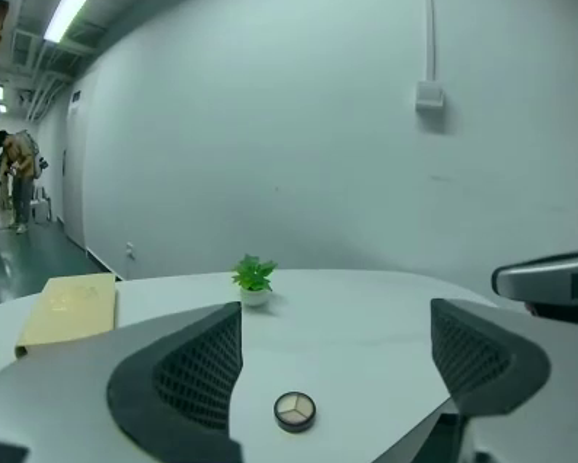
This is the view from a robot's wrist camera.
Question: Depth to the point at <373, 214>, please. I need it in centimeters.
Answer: Approx. 70.3 cm.

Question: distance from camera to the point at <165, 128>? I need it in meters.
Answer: Approx. 1.168 m.

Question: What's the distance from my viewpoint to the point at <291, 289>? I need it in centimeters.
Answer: Approx. 58.5 cm.

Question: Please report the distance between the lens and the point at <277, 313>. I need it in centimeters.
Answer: Approx. 47.5 cm.

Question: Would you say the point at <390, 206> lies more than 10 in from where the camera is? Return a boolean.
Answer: True

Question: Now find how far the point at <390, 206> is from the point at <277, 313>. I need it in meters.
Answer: Approx. 0.483 m.

